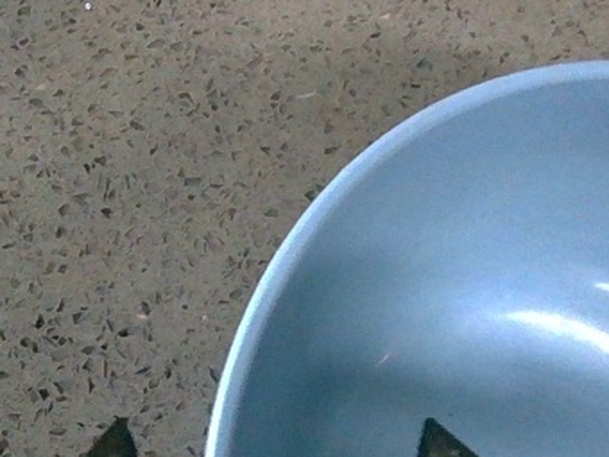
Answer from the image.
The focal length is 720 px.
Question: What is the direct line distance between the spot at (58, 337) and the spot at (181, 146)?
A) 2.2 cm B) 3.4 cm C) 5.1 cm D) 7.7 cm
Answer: C)

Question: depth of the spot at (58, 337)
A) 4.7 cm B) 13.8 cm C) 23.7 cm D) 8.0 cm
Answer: B)

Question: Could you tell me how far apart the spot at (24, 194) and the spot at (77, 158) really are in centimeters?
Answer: 1.4 cm.

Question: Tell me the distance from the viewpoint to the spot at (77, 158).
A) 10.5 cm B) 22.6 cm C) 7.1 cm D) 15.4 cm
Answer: D)

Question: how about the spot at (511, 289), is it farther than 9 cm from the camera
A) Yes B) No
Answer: A)

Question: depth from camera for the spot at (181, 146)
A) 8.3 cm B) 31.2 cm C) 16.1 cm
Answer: C)

